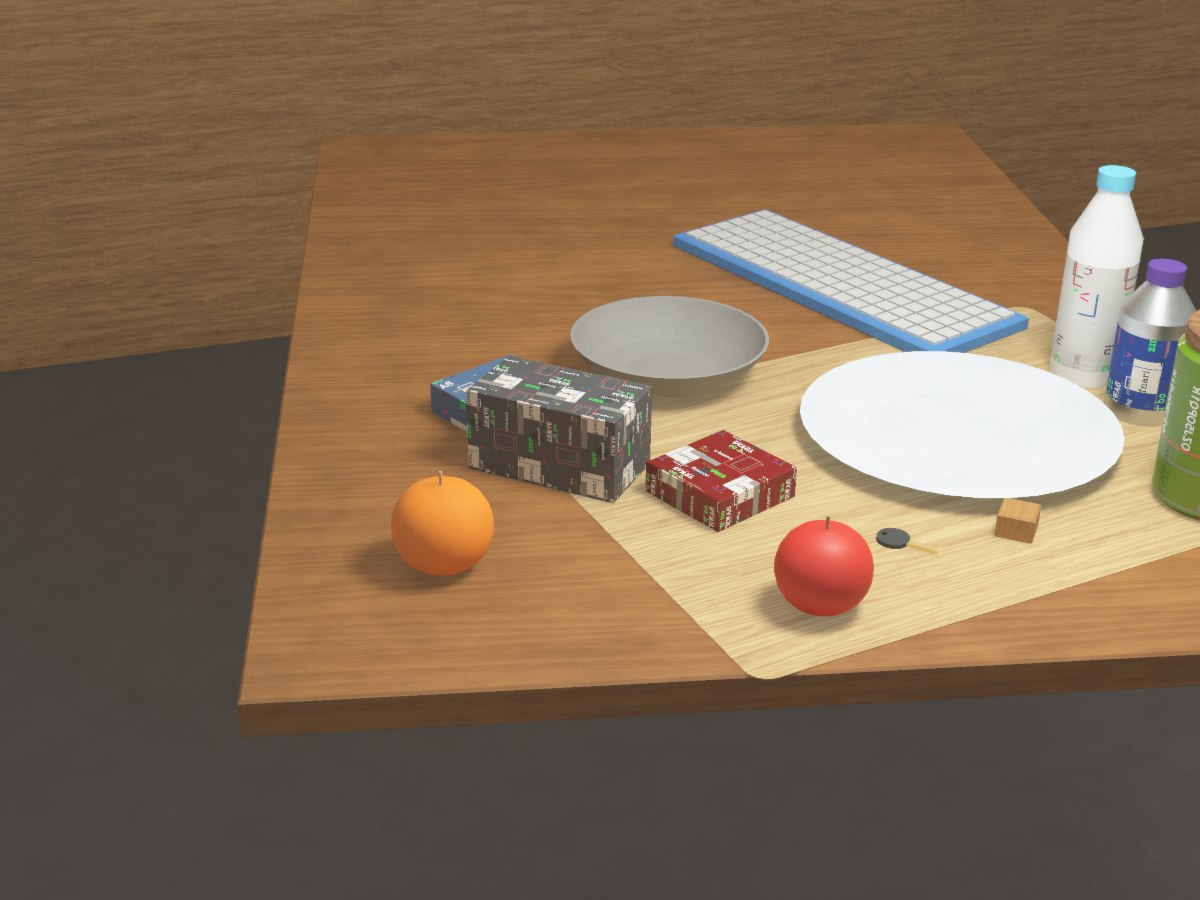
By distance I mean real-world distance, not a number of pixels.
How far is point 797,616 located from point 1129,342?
1.406ft

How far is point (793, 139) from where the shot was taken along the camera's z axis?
2.055 m

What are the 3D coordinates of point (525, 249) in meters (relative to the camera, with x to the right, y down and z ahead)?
(-0.077, -0.207, 1.723)

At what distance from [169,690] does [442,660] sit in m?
1.475

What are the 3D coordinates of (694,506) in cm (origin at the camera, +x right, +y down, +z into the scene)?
(7.0, 4.2, 124.0)

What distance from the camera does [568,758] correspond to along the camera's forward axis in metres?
2.318

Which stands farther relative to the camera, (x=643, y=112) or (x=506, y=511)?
(x=643, y=112)

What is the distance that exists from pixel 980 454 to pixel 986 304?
27.9 cm

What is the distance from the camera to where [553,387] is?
4.204 feet

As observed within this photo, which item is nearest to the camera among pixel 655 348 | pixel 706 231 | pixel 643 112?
pixel 655 348

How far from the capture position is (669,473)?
49.29 inches

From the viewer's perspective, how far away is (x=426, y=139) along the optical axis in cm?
203.9

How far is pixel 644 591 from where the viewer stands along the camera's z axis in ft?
3.806

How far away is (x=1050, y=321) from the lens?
157.5cm

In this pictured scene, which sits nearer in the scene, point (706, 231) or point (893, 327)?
point (893, 327)

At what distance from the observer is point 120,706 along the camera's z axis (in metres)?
2.410

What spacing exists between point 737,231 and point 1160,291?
0.500m
